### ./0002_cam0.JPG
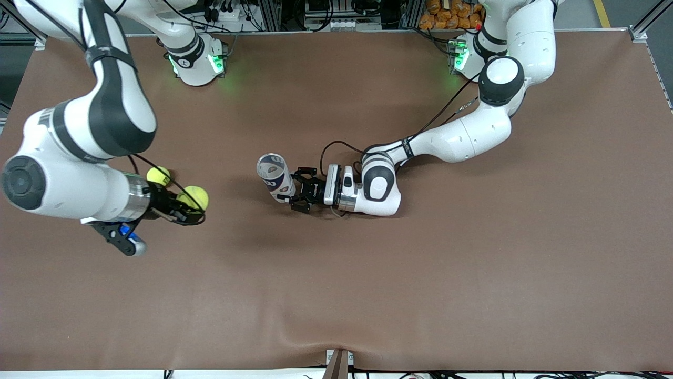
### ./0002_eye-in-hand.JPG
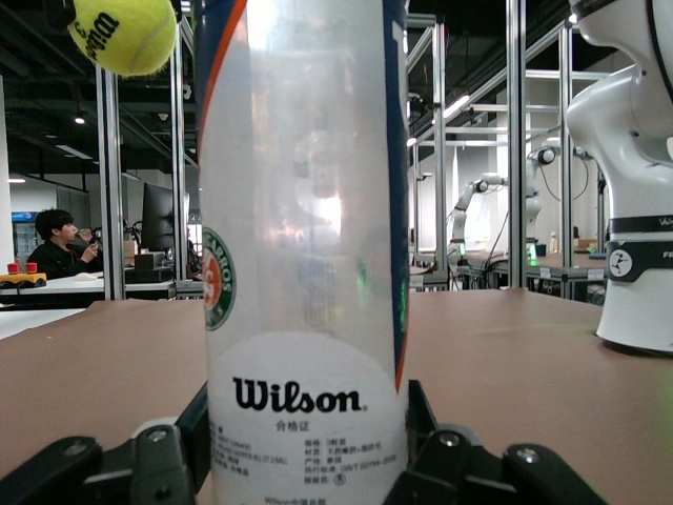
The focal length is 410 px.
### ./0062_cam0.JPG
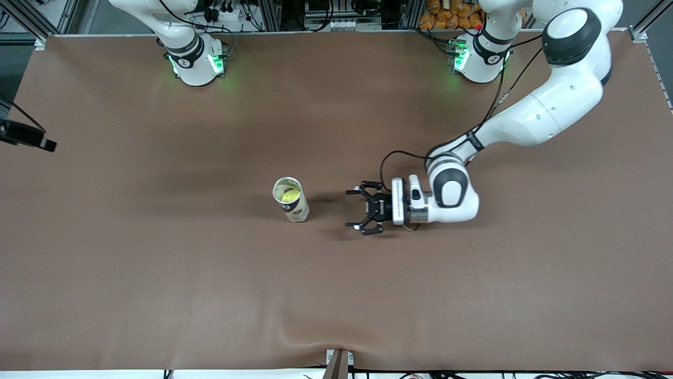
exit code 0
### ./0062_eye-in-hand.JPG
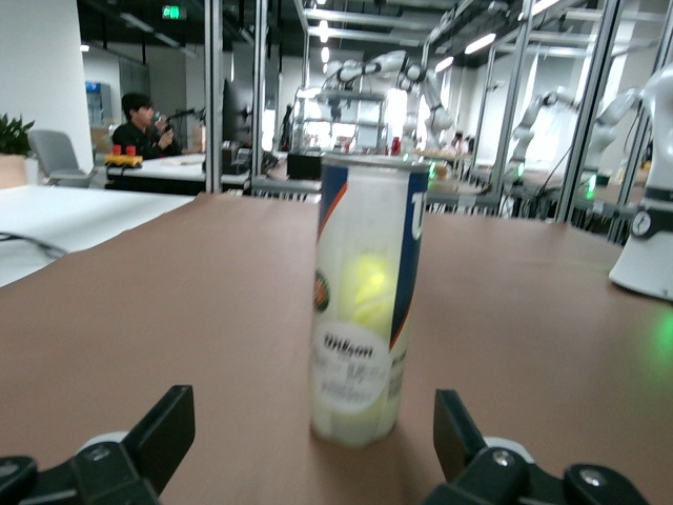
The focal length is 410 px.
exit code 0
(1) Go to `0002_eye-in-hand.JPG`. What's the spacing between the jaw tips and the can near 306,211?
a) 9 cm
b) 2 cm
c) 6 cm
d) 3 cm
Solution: a)
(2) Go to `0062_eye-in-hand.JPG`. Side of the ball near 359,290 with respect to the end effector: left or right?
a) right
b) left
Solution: a)
